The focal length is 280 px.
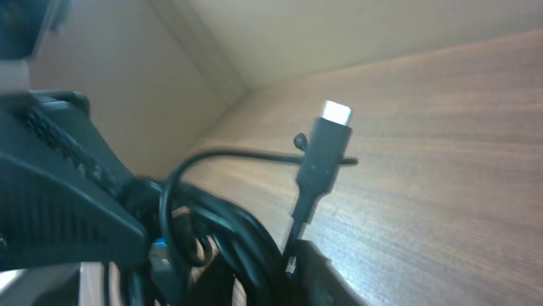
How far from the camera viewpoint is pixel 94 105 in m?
0.826

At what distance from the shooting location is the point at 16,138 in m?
0.103

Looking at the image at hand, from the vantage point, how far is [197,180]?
71.6cm

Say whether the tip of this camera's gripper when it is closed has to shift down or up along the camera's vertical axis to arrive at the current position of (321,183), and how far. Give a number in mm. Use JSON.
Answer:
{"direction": "up", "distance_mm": 25}

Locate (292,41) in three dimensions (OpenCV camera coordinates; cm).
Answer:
(6.4, -30.1, 74.4)

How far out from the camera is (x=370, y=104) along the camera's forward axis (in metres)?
0.500

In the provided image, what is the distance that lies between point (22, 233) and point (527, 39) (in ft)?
1.885

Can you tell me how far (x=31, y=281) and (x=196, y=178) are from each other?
1643 millimetres

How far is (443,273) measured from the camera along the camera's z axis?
0.239 m

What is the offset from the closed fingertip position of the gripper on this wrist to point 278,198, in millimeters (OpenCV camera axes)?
(17, 41, 361)

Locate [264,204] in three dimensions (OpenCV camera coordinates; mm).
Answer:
(-7, 88, 468)

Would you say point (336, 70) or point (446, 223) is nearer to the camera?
point (446, 223)

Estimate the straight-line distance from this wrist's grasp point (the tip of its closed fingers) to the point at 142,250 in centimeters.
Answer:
4.9

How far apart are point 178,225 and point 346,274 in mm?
244

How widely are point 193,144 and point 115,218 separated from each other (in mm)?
894

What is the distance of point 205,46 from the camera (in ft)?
3.254

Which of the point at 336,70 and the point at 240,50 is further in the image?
the point at 240,50

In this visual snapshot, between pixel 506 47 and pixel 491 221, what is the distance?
0.996ft

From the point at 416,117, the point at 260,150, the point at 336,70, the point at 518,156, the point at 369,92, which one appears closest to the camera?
the point at 518,156

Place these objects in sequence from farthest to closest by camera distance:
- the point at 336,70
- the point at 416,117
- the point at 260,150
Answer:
the point at 336,70, the point at 260,150, the point at 416,117

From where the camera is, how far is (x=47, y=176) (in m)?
0.097

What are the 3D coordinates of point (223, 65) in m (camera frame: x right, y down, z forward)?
(-0.168, -0.326, 1.026)

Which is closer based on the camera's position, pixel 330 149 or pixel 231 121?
pixel 330 149

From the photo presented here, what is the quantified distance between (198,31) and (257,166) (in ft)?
2.087

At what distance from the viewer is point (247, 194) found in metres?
0.522

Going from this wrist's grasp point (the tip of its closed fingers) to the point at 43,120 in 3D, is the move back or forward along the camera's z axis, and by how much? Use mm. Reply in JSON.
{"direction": "forward", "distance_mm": 24}

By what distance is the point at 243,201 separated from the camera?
20.19 inches
